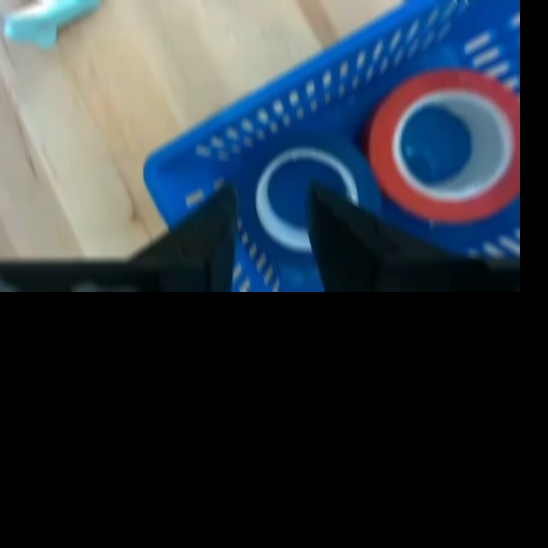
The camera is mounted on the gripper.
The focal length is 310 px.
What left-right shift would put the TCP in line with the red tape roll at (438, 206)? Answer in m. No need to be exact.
From here, 0.07 m to the right.
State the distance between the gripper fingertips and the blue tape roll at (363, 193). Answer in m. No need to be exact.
Something like 0.05 m.
